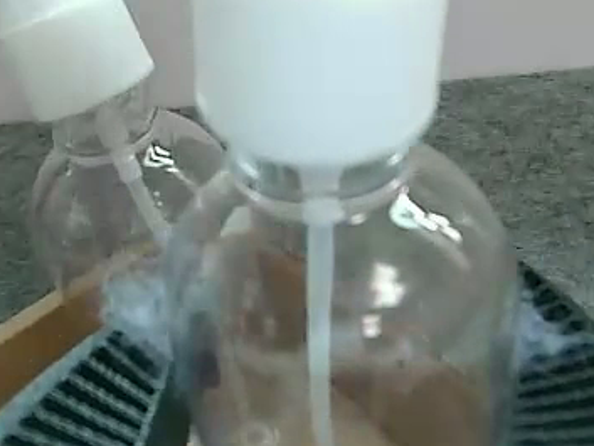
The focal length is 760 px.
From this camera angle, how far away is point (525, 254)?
23.4 cm

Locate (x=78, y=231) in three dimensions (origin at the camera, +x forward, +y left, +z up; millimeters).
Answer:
(140, 41, -2)

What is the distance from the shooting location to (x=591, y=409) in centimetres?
9.3

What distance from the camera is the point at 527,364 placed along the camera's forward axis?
0.103m

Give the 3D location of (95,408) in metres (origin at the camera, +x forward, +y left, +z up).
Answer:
(0.101, 0.027, -0.024)

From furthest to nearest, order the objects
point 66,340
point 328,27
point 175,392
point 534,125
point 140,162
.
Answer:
point 534,125 → point 66,340 → point 140,162 → point 175,392 → point 328,27

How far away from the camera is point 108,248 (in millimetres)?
142

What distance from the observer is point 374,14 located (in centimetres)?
7.8

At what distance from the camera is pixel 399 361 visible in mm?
98

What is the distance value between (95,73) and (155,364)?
0.048 metres

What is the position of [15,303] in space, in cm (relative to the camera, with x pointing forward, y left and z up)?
(24.6, 9.2, -2.7)

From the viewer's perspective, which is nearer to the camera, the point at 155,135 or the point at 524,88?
the point at 155,135

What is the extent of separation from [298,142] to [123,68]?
0.050 meters

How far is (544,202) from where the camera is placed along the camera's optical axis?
249 millimetres

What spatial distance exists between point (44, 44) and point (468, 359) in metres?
0.080

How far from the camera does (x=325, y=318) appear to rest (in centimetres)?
9.7

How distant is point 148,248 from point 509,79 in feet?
0.666

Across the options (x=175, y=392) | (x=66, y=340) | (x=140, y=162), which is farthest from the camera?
(x=66, y=340)

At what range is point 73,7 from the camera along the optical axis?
0.117 meters

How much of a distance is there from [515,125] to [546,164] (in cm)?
2.4

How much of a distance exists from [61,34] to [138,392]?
57 mm

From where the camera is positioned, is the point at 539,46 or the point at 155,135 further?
the point at 539,46

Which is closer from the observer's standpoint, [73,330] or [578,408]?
[578,408]
